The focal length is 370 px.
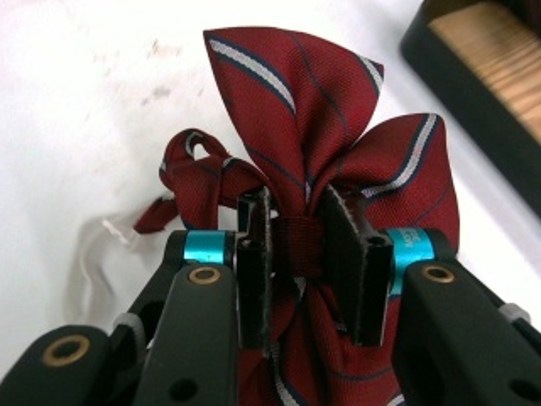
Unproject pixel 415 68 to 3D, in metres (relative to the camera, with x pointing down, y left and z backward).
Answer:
(-0.084, -0.090, -0.232)

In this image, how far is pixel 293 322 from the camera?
10.5cm

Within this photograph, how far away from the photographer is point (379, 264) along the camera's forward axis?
7.4cm

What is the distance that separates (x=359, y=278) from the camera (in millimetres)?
76

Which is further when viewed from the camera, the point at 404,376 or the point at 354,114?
the point at 354,114

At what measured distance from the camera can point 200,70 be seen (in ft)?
0.674

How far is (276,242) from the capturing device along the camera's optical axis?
0.098 m

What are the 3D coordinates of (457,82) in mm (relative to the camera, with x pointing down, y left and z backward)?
(-70, -107, -213)

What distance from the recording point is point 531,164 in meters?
0.196

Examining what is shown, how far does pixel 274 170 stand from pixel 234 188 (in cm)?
1.3

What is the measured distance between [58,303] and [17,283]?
19 millimetres

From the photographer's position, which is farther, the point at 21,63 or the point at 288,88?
the point at 21,63

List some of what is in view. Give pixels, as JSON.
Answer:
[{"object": "thin strap", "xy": [193, 173]}, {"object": "red striped bow tie", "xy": [308, 127]}]

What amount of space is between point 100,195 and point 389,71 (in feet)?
0.602

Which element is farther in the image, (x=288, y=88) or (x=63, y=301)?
(x=63, y=301)

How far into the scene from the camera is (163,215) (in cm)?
16.3

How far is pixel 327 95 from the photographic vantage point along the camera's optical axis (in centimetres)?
9.5
